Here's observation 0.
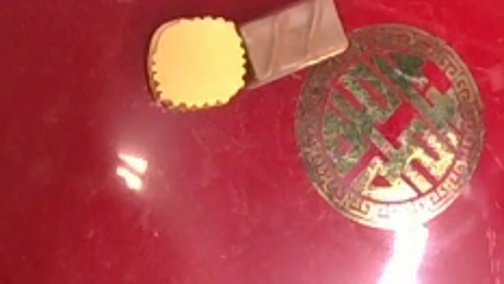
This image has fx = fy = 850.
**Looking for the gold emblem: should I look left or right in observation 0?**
Right

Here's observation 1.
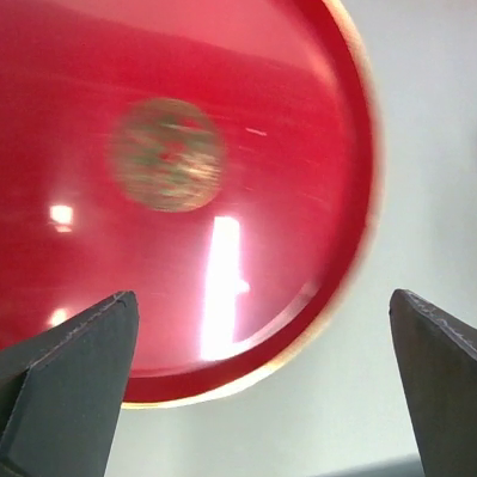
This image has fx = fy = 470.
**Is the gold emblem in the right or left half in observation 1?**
Left

